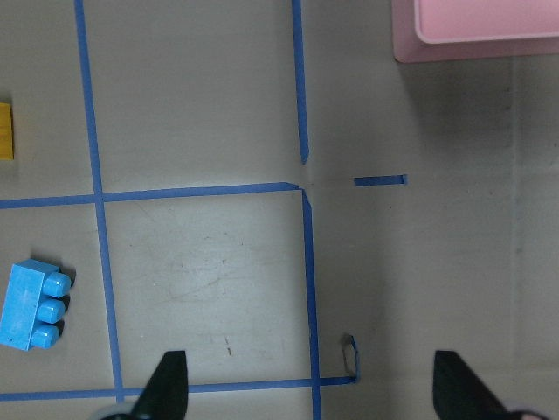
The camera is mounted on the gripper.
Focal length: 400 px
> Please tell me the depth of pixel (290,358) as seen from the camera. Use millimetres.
approximately 487 millimetres
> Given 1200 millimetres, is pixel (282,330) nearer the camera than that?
yes
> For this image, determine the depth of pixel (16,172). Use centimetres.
approximately 47 centimetres
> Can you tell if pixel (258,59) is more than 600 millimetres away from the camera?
no
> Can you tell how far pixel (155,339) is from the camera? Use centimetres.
approximately 49 centimetres
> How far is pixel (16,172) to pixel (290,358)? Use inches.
approximately 15 inches
